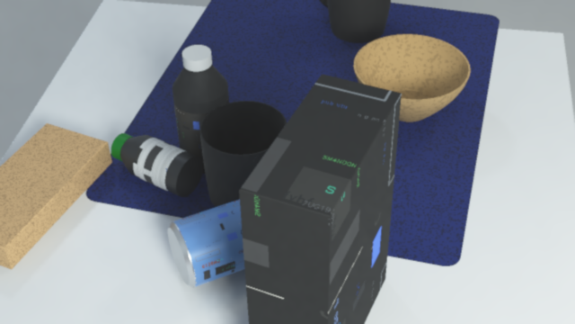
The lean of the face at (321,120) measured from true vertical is 90°.
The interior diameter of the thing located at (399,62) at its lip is 13.1 centimeters.
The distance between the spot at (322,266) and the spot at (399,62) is 49.7 centimeters.
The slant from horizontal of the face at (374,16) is 85°.
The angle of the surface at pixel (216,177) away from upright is 2°.
